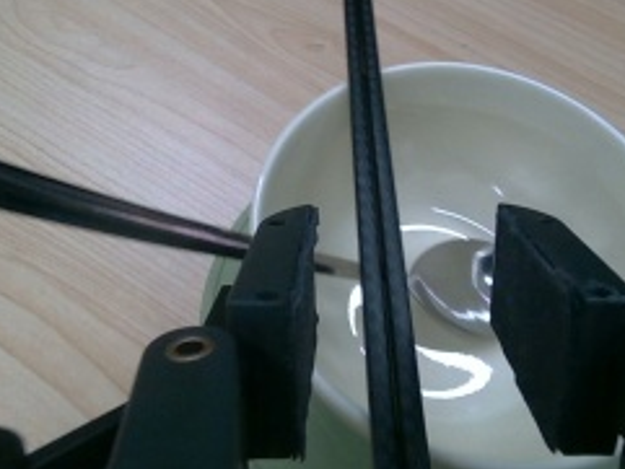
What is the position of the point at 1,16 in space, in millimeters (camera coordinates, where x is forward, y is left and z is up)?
(268, 144, 101)

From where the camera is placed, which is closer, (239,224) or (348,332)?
(348,332)

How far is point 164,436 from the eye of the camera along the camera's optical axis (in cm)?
5.6

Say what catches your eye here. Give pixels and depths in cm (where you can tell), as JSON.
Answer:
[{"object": "black chopsticks", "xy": [379, 288]}, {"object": "white bowl", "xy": [587, 198], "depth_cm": 17.6}]

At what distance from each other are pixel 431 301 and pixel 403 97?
6.7 cm

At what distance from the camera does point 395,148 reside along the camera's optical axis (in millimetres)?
189

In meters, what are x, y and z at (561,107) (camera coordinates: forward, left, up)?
(0.171, -0.079, 0.040)

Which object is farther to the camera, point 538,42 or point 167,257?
point 538,42

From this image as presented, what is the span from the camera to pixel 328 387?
0.101 m

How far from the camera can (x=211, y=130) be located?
0.243 m

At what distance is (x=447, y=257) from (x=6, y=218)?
16.2 cm

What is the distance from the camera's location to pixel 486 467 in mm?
116

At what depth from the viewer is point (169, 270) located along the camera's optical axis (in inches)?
8.31

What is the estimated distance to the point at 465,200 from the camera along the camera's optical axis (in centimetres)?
20.0

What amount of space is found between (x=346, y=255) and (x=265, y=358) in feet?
0.391

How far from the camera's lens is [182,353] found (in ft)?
0.230

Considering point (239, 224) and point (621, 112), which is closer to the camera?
point (239, 224)

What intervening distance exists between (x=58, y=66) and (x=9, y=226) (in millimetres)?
82
